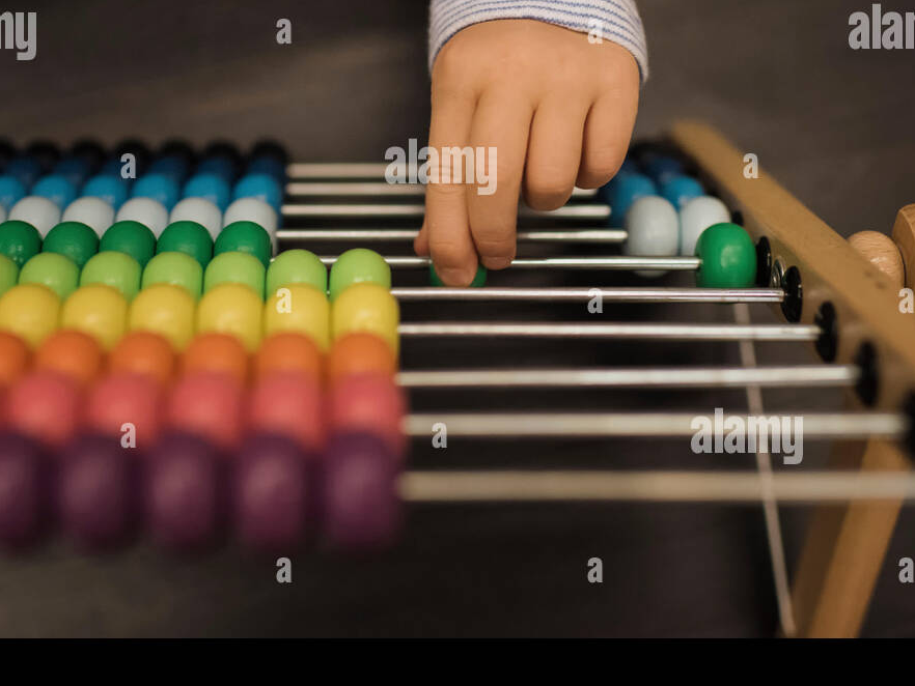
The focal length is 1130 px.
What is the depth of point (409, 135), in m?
0.315
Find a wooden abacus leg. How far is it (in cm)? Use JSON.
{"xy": [870, 523], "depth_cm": 23.1}
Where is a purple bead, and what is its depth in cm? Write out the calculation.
Pixel: (185, 492)
Opposite edges: (179, 433), (189, 547)
Span in pixels = √((189 - 179)² + (547 - 433)²) = 114 px
Actual span ≈ 1.7 cm
Depth = focal length × actual span / span in pixels = 1130 × 1.7 / 114 = 16.9 cm
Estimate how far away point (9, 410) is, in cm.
17.4
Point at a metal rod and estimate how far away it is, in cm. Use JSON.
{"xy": [684, 486], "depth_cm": 16.3}
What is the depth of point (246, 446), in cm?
16.8
